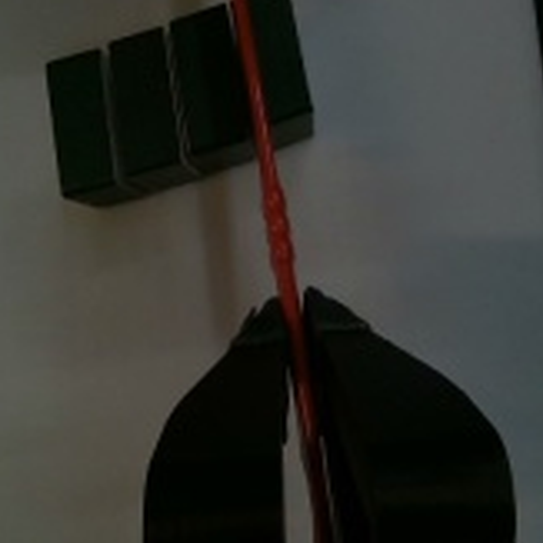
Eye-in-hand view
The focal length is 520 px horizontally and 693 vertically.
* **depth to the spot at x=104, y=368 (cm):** 20.1
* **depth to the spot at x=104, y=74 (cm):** 16.3
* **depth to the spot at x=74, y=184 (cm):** 16.2
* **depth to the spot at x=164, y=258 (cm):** 20.0
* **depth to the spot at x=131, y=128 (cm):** 16.2
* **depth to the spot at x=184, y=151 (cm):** 16.3
